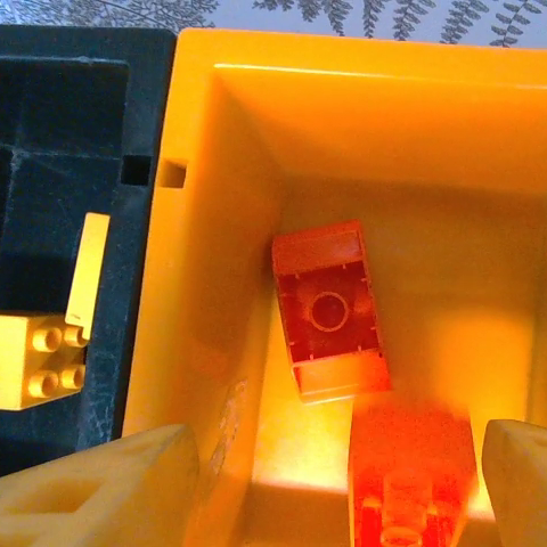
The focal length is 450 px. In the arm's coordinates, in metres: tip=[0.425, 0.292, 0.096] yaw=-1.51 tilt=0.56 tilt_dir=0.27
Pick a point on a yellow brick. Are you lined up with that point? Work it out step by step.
Yellow brick: pixel (18, 359)
Spot straight below the gripper: (360, 398)
Offset right in the picture ≈ -0.114 m
Offset up in the picture ≈ 0.015 m
Picture right, in the arm's axes = (cos(yaw), sin(yaw)) = (cos(-1.51), sin(-1.51)) = (0.061, -0.998)
Picture up, in the arm's axes = (-sin(yaw), cos(yaw)) = (0.998, 0.061)
Move = offset right × picture right + offset up × picture up = -0.114 × (0.061, -0.998) + 0.015 × (0.998, 0.061) = (0.008, 0.115) m
New position = tip + move = (0.425, 0.292) + (0.008, 0.115) = (0.433, 0.407) m
Length of the move = √(0.008² + 0.115²) = 0.115 m
Lined up (within 0.02 m)? 0.115 ≥ 0.02, so no
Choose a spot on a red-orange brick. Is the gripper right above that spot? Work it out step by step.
Red-orange brick: pixel (411, 479)
Spot straight below the gripper: (360, 398)
Offset right in the picture ≈ 0.016 m
Offset up in the picture ≈ -0.017 m
Picture right, in the arm's axes = (cos(yaw), sin(yaw)) = (cos(-1.51), sin(-1.51)) = (0.061, -0.998)
Picture up, in the arm's axes = (-sin(yaw), cos(yaw)) = (0.998, 0.061)
Move = offset right × picture right + offset up × picture up = 0.016 × (0.061, -0.998) + (-0.017) × (0.998, 0.061) = (-0.016, -0.017) m
New position = tip + move = (0.425, 0.292) + (-0.016, -0.017) = (0.409, 0.275) m
Length of the move = √((-0.016)² + (-0.017)²) = 0.023 m
Lined up (within 0.02 m)? 0.023 ≥ 0.02, so no
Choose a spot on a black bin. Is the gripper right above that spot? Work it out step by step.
Black bin: pixel (35, 148)
Spot straight below the gripper: (360, 398)
Offset right in the picture ≈ -0.135 m
Offset up in the picture ≈ 0.100 m
Picture right, in the arm's axes = (cos(yaw), sin(yaw)) = (cos(-1.51), sin(-1.51)) = (0.061, -0.998)
Picture up, in the arm's axes = (-sin(yaw), cos(yaw)) = (0.998, 0.061)
Move = offset right × picture right + offset up × picture up = -0.135 × (0.061, -0.998) + 0.100 × (0.998, 0.061) = (0.092, 0.141) m
New position = tip + move = (0.425, 0.292) + (0.092, 0.141) = (0.517, 0.433) m
Length of the move = √(0.092² + 0.141²) = 0.168 m
Lined up (within 0.02 m)? 0.168 ≥ 0.02, so no
